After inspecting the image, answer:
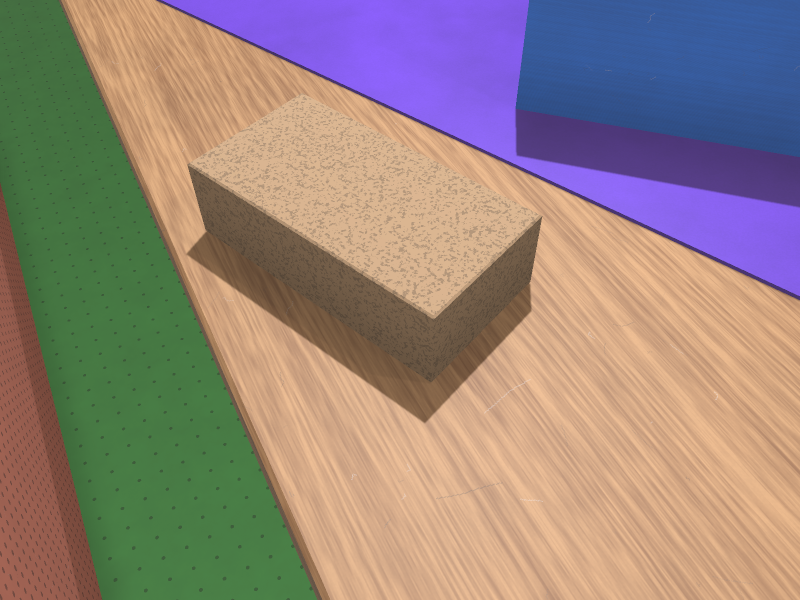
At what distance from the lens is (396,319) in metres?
0.259

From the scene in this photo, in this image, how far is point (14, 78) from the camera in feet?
5.835

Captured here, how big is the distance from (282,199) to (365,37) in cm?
18.4

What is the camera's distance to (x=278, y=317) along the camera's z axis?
292mm

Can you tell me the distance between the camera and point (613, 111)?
363 mm

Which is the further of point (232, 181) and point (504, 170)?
point (504, 170)

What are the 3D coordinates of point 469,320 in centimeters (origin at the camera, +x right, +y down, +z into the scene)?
(2.5, 0.7, 26.9)

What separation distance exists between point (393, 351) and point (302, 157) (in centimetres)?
8.7

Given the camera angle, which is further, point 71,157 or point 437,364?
point 71,157

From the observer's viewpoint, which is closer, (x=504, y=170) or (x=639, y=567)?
(x=639, y=567)

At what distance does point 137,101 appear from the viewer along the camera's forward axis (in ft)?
1.276

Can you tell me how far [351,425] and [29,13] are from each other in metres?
2.130

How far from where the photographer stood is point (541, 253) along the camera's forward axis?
31.4 centimetres

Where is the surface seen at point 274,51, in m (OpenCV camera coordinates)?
(-0.070, -0.138, 0.416)

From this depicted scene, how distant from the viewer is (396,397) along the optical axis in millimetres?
267

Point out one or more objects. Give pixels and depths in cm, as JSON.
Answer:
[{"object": "box", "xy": [368, 230], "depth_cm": 27.0}]

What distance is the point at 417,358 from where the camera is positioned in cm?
26.6

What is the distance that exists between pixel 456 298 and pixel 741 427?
109 millimetres
